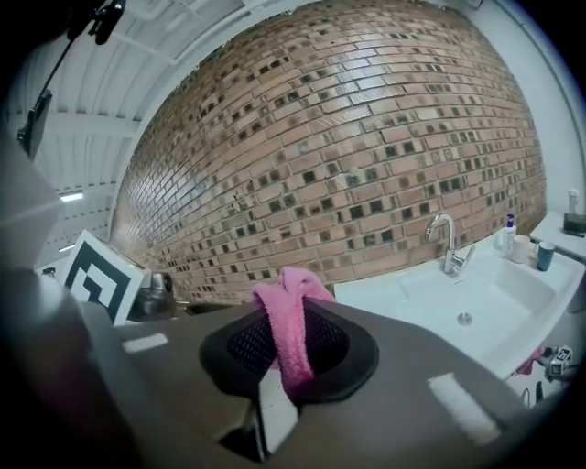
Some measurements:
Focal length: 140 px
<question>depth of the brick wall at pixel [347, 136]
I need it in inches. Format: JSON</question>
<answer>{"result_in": 16.8}</answer>
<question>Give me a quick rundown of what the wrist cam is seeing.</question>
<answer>It's a fisheye view of a room with a brick wall behind a white sink and a chrome faucet. The gripper in the foreground has a pink cloth in it, and there are a few small containers by the sink. A board with a black and white marker pattern sits off to the left.</answer>
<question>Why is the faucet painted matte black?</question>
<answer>It isn't; the faucet has a shiny silver, chrome-like finish.</answer>
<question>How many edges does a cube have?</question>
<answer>12 edges</answer>
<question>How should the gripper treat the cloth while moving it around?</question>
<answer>Keep a firm pinch on it and move steadily so the loose end doesn't snag on anything.</answer>
